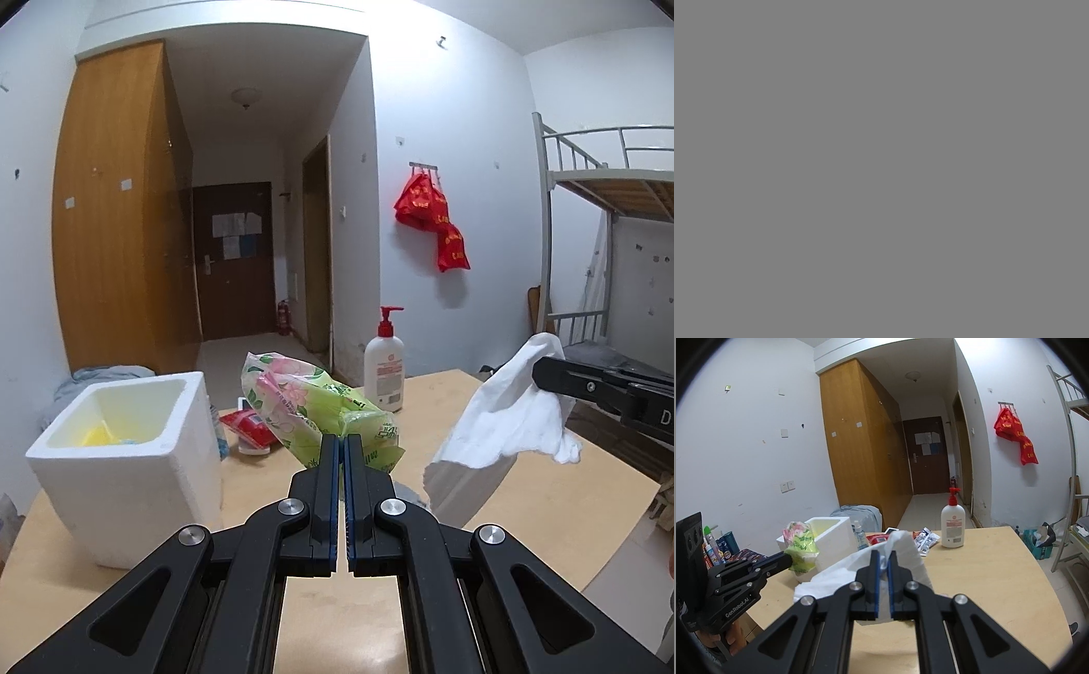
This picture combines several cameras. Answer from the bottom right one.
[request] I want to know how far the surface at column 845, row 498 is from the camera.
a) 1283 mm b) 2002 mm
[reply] b) 2002 mm
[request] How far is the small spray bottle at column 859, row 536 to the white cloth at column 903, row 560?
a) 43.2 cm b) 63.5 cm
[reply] a) 43.2 cm
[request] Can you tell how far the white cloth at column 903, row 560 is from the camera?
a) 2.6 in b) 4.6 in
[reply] b) 4.6 in
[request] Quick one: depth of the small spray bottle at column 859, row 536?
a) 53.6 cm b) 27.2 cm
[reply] a) 53.6 cm
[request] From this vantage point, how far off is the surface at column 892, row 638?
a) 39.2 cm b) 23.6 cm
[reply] b) 23.6 cm
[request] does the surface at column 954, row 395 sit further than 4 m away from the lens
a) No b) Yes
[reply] a) No
